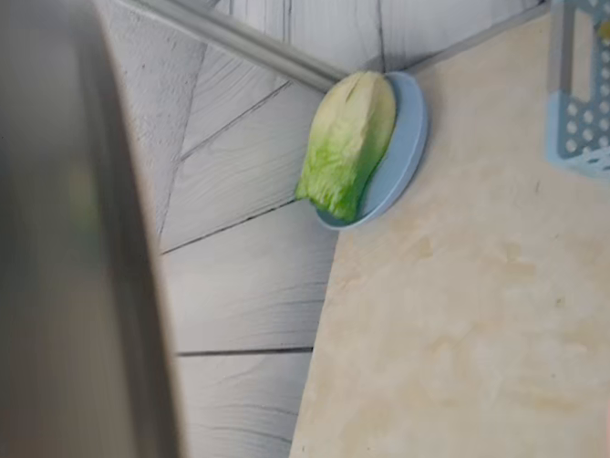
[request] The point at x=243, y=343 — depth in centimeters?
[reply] ~81.3 centimeters
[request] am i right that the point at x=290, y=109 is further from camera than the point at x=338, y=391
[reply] Yep
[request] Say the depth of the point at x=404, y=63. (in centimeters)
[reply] ~86.4 centimeters
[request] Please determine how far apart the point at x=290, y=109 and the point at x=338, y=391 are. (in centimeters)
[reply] ~34.9 centimeters
